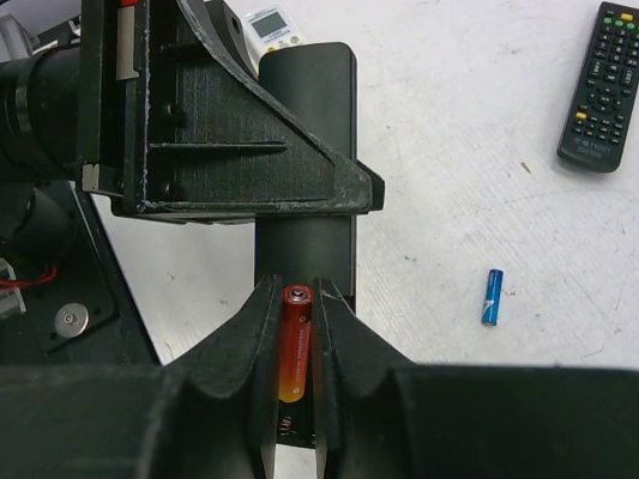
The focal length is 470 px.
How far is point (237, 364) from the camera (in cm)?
8.0
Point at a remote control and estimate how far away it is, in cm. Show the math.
Pixel: (591, 143)
Edges: (580, 81), (634, 94)
Size in the image = √((634 − 580)² + (94 − 81)²) = 56 px
True size ≈ 4.4 cm
Distance from the camera = focal length × true size / size in the image = 470 × 4.4 / 56 = 36.9 cm
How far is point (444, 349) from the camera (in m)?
0.356
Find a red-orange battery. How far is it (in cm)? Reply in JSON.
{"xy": [296, 309], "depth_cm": 13.8}
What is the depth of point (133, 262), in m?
0.412
